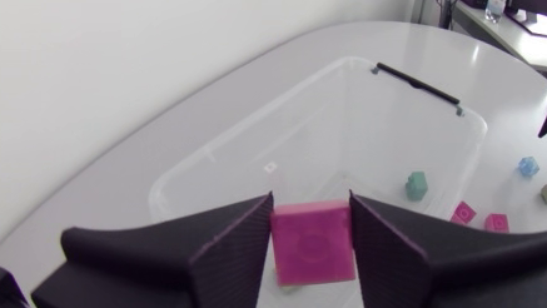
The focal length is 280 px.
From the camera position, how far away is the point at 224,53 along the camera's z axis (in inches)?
23.97

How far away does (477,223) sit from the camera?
0.33m

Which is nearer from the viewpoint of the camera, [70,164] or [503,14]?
[70,164]

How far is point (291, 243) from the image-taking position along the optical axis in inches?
3.92

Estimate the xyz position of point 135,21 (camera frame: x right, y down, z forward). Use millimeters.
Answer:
(-251, -222, 420)

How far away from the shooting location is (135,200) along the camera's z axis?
41.8 centimetres

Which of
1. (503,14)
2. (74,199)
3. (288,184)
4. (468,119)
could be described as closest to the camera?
(468,119)

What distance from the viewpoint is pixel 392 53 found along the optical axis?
25.88 inches

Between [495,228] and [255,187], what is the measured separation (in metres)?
0.33

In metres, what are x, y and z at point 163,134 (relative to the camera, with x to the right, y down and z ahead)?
(-0.211, -0.033, 0.513)

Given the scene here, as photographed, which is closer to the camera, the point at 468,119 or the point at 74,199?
the point at 468,119

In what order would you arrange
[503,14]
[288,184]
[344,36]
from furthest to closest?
1. [503,14]
2. [344,36]
3. [288,184]

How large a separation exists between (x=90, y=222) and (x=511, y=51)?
1.28 m

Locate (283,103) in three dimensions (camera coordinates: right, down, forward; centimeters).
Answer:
(0.9, -4.9, 27.4)

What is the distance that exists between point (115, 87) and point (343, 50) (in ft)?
1.76

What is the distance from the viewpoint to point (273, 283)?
32.4 centimetres

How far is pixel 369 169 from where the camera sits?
39.2 cm

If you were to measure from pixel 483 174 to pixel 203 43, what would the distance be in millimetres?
599

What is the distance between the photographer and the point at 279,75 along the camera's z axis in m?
0.61

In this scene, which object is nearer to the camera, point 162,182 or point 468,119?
point 162,182

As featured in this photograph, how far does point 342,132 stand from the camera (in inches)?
14.91

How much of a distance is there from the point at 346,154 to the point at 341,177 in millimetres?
37

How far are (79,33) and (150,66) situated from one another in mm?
166
